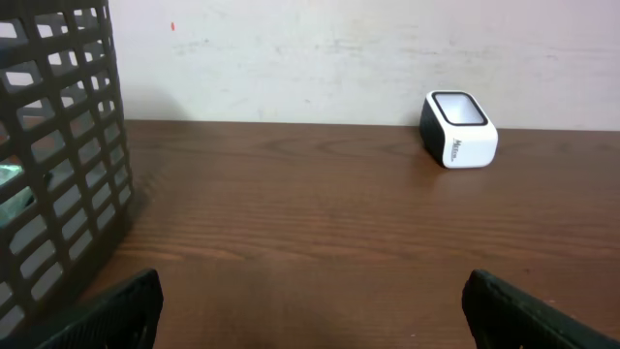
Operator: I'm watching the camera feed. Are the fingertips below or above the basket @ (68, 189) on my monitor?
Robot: below
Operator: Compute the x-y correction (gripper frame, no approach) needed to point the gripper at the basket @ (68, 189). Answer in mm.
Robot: left 169mm, down 31mm
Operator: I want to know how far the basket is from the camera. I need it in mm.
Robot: 215mm
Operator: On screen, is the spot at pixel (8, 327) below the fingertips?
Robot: yes
